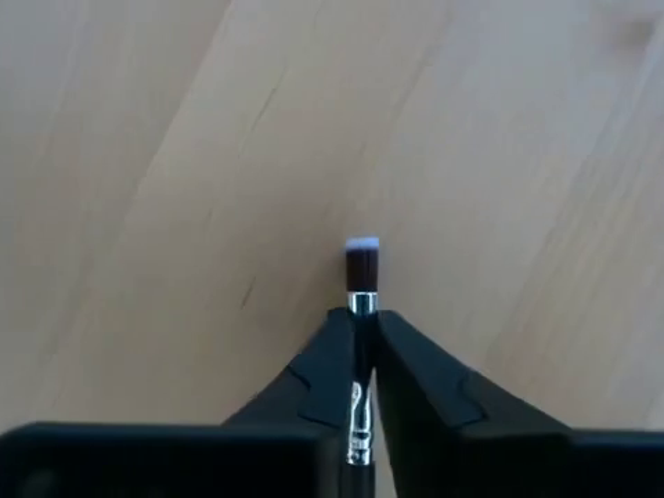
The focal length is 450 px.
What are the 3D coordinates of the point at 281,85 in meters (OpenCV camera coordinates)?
(-0.010, -0.033, 0.091)

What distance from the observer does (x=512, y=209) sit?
100mm

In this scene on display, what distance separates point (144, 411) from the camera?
3.84 inches

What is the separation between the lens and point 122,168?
90 millimetres

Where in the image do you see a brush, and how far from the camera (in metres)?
(360, 278), 0.097 metres

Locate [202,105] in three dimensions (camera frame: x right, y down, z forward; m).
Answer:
(-0.027, -0.029, 0.090)

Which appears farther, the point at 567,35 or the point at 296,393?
the point at 567,35

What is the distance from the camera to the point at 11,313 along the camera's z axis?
0.301 ft

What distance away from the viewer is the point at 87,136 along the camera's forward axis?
0.089 meters

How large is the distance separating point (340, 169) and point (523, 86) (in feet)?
0.139

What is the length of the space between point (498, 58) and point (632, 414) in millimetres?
88

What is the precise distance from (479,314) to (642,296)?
0.125 feet

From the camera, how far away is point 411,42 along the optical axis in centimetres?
9.3

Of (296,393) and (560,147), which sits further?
(560,147)

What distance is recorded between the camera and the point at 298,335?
0.099 metres

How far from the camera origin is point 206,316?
96 mm

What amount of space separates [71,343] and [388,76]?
88 mm

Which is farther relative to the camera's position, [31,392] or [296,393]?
[31,392]
